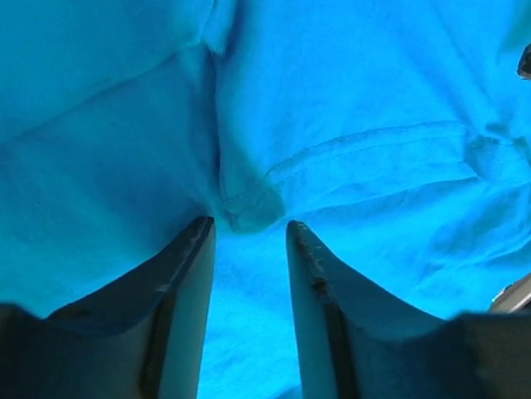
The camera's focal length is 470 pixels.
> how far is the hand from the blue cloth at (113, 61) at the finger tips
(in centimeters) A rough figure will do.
approximately 7 cm
